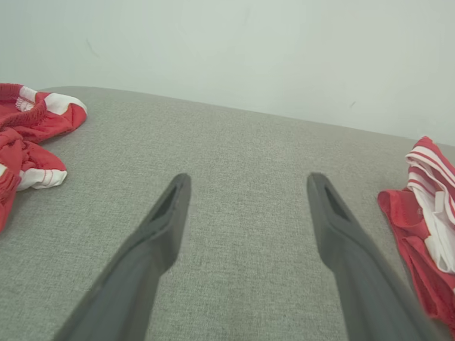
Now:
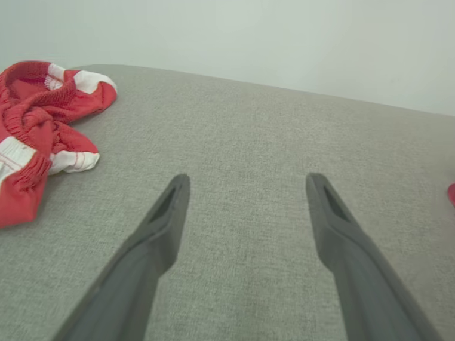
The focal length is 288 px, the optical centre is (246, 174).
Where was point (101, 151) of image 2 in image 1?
[68, 169]
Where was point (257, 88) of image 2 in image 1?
[222, 111]
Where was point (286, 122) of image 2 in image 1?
[246, 142]
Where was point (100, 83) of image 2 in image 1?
[70, 105]
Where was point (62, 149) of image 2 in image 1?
[31, 166]
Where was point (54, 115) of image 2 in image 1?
[24, 135]
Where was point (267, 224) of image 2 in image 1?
[222, 234]
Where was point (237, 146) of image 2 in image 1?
[199, 164]
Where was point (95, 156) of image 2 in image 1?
[63, 173]
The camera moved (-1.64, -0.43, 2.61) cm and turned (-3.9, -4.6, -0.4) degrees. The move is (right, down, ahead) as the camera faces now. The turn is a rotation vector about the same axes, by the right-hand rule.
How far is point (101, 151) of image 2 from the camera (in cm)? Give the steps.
Match in image 1: (68, 169)
Lens distortion: small
Without the rotation = (68, 169) rotated by (3.9, 4.6, 0.4) degrees = (98, 149)
Disparity in x = 98 - 101 = -3 px, too small to triangulate
Depth ≈ 25.5 cm
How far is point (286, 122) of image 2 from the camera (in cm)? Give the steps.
Match in image 1: (246, 142)
Lens distortion: small
Without the rotation = (246, 142) rotated by (3.9, 4.6, 0.4) degrees = (270, 122)
Disparity in x = 270 - 286 = -16 px
Pixels from centre = 270 - 246 = 24 px
Depth = (focal length * move right - pixels from centre * move ahead) / disparity = (288 * (-1.64) - 24 * 2.61) / (-16) = (-472.32 - 62.64) / (-16) = -534.96 / (-16) = 33.4 cm
